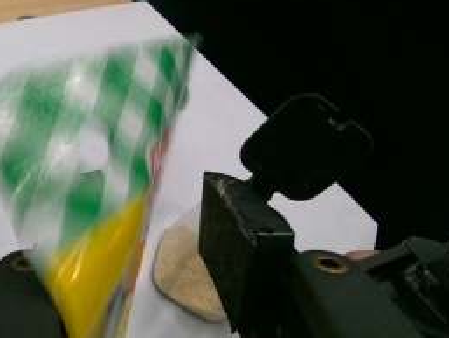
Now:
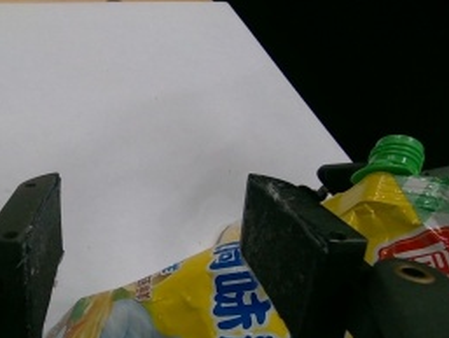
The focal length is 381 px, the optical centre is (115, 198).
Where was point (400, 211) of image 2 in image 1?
moved
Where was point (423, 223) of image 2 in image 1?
moved
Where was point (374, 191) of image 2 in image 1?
moved
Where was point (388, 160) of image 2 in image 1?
moved
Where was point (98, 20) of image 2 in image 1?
[9, 41]
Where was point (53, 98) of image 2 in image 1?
out of view
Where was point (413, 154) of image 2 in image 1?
moved
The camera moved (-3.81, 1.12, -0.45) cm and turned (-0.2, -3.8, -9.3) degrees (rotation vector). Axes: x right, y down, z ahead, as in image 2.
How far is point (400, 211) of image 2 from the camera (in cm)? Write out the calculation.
Same point in image 1: it moved, so can't triangulate
Estimated depth ≈ 11.2 cm
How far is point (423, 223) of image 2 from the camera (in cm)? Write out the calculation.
Same point in image 1: it moved, so can't triangulate
Estimated depth ≈ 10.8 cm
